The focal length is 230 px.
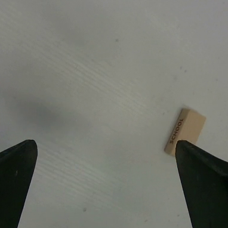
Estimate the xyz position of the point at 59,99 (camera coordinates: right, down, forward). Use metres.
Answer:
(-0.054, -0.014, 0.232)

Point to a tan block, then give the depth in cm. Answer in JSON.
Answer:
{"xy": [184, 129], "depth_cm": 27.8}

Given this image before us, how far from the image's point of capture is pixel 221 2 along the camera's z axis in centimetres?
28.7

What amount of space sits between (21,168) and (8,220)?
0.026 metres

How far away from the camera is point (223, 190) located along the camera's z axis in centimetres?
8.4

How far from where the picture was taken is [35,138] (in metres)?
0.229

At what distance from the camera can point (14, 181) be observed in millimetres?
117

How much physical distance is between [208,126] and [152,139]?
0.280 ft

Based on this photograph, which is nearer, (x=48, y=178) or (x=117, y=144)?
(x=48, y=178)

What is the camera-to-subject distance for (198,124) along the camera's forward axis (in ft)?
0.932

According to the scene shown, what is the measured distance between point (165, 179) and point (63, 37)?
20.6 cm

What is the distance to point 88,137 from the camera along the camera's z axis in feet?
0.816

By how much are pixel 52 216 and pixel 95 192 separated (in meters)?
0.052

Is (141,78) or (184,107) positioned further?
(184,107)

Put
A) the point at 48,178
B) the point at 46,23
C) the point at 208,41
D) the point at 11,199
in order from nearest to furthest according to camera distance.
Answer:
the point at 11,199 < the point at 46,23 < the point at 48,178 < the point at 208,41

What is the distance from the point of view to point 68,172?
0.246m

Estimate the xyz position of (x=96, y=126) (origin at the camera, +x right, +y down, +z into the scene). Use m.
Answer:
(-0.019, 0.014, 0.250)

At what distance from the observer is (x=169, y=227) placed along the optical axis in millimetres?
307
